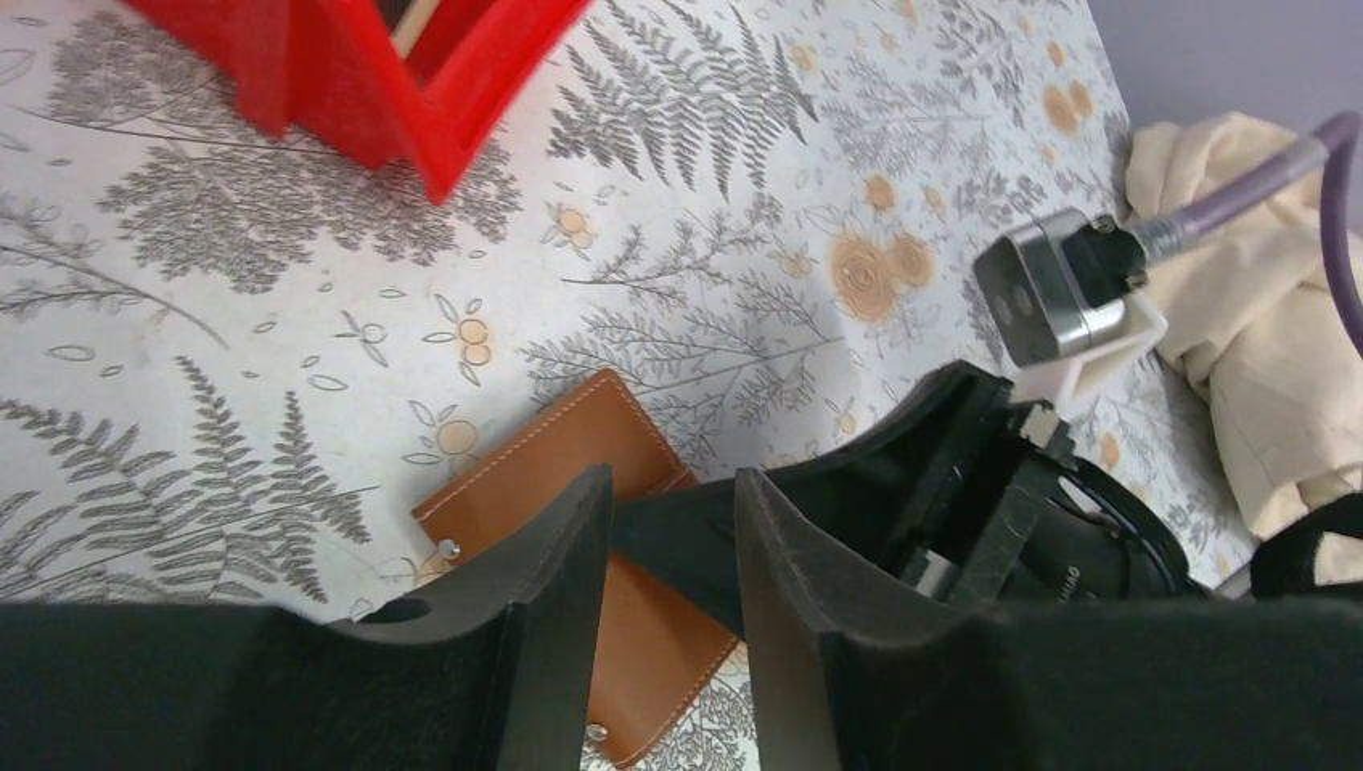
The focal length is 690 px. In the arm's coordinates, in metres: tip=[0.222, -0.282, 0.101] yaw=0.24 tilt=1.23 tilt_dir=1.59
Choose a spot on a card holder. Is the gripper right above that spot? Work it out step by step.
Card holder: pixel (664, 646)
Going straight down, the gripper lands at: (528, 521)
Error right in the picture: about 0.041 m
Error up in the picture: about -0.039 m
Picture right, in the arm's axes = (cos(yaw), sin(yaw)) = (cos(0.24), sin(0.24)) = (0.971, 0.238)
Picture up, in the arm's axes = (-sin(yaw), cos(yaw)) = (-0.238, 0.971)
Move = error right * picture right + error up * picture up = 0.041 * (0.971, 0.238) + (-0.039) * (-0.238, 0.971) = (0.049, -0.028) m
Goal = tip + move = (0.222, -0.282) + (0.049, -0.028) = (0.271, -0.310) m
Distance to move = sqrt(0.049^2 + (-0.028)^2) = 0.056 m
Lined up (within 0.02 m)? 0.056 >= 0.02, so no
